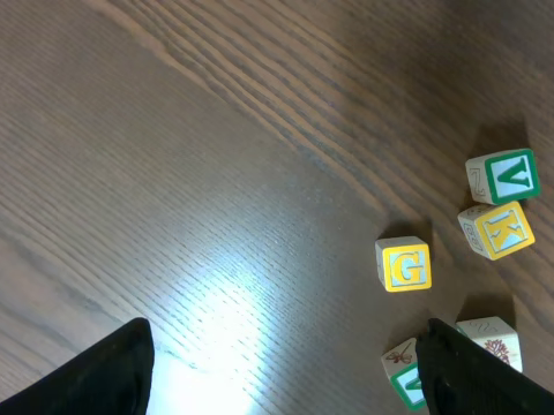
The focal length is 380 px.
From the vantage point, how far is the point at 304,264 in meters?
0.28

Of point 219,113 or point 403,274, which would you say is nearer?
point 403,274

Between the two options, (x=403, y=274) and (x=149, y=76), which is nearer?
(x=403, y=274)

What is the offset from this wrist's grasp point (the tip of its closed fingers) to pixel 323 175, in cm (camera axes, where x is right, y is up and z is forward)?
(3.4, 5.7, 17.7)

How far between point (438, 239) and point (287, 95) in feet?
0.49

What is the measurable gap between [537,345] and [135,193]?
319mm

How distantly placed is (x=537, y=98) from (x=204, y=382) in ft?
1.05

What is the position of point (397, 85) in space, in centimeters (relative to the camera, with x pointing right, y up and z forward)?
(8.5, 8.5, 26.1)

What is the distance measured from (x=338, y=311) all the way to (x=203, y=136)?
0.17 metres

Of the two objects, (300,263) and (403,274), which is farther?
(300,263)

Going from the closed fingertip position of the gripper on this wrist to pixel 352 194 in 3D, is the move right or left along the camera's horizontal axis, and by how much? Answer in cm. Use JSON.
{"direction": "right", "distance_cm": 5.4}

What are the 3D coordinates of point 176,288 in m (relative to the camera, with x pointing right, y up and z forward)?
(-0.078, -0.063, 0.291)

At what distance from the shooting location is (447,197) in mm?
265

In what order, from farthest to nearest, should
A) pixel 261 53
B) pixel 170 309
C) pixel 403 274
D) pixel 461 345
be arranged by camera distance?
pixel 170 309, pixel 261 53, pixel 403 274, pixel 461 345

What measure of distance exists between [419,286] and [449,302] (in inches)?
1.88

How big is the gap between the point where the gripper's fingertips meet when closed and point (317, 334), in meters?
0.20

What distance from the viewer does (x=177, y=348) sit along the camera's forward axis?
0.971 feet

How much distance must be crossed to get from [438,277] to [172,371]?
0.715ft

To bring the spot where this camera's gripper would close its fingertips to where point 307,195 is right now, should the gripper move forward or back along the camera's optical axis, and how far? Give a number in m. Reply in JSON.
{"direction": "forward", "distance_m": 0.179}

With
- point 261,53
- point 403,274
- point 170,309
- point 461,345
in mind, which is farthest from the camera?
point 170,309

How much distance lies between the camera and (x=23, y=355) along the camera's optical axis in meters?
0.31

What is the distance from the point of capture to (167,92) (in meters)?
0.28

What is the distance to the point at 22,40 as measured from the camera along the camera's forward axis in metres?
0.28

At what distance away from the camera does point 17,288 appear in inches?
11.96

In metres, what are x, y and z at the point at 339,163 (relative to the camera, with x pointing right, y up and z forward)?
(0.045, 0.032, 0.270)

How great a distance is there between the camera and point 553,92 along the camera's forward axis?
0.25 metres

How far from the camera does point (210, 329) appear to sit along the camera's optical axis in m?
0.29
